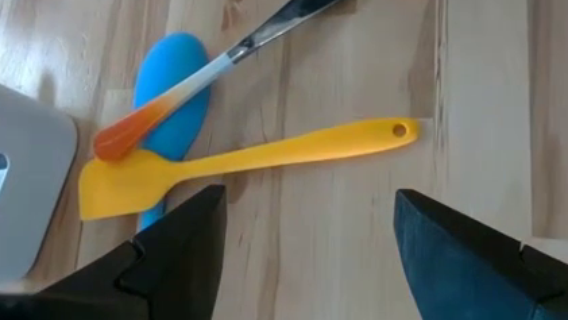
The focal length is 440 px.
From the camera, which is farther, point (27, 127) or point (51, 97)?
point (51, 97)

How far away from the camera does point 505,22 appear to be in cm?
22.5

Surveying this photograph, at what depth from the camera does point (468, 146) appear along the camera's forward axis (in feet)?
0.729

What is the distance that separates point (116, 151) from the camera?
26.1 cm

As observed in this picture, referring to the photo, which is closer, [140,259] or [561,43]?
[140,259]

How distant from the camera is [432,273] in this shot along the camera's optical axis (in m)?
0.088

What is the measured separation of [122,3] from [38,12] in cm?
8.7

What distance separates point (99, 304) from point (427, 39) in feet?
0.747

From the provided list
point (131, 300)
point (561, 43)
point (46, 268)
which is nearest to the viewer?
point (131, 300)

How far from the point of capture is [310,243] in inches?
9.49

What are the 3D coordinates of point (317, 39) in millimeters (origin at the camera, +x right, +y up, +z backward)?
(20, 72, -259)

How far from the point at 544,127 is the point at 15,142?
292 millimetres

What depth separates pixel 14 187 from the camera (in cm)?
26.5

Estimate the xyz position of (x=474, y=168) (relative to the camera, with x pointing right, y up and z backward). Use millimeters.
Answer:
(94, -4, -220)

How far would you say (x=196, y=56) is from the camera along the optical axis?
27.9 cm

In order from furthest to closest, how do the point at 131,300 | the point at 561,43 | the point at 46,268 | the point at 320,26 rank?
the point at 46,268
the point at 320,26
the point at 561,43
the point at 131,300

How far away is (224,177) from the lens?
0.264 m

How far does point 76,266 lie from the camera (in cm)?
29.0

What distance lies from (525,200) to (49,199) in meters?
0.288

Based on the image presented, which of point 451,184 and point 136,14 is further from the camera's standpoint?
point 136,14

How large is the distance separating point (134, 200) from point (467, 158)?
0.617 feet

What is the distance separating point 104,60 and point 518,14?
268 mm

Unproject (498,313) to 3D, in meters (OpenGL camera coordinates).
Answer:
(0.032, -0.023, -0.068)
